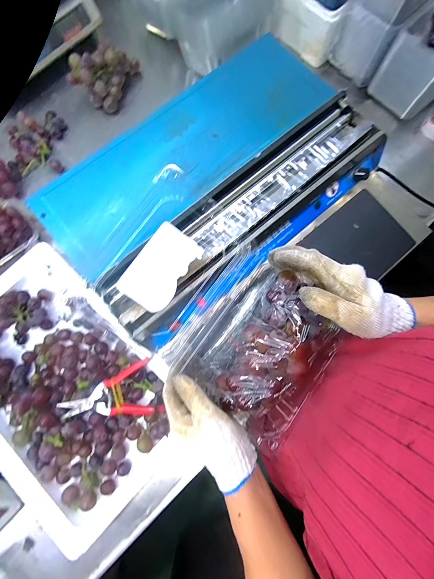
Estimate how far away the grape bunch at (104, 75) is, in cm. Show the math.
Opposite edges: (69, 54), (128, 91)
True size ≈ 16.1 cm
Apparent size = √((128 - 69)² + (91 - 54)²) = 70 px
Focal length ≈ 260 px
Distance = focal length · true size / apparent size = 260 · 16.1 / 70 = 59.8 cm
